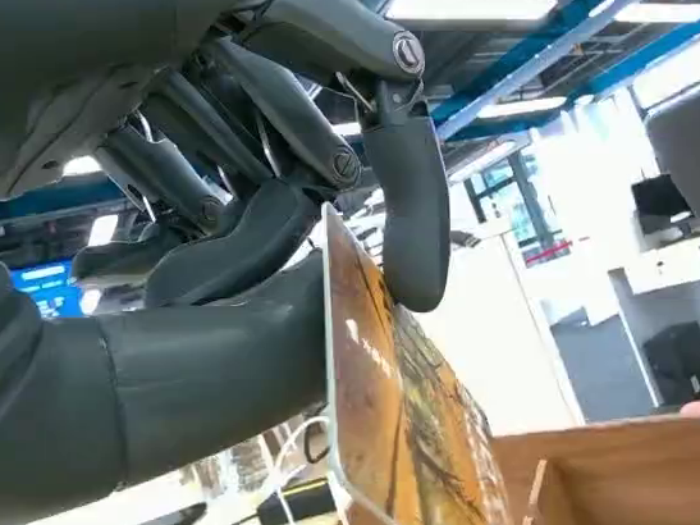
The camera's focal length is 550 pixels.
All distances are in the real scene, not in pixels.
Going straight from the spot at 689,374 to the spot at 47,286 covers 4.97 meters.
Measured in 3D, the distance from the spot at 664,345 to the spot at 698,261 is 0.41 meters.
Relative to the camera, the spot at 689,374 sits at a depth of 2.25 meters.
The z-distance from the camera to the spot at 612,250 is 2.48 meters.
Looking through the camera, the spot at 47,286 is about 5.03 meters away.
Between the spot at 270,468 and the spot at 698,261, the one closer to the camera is the spot at 270,468.
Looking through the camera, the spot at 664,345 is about 2.28 meters away.
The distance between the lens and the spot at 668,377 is 2.27 meters.
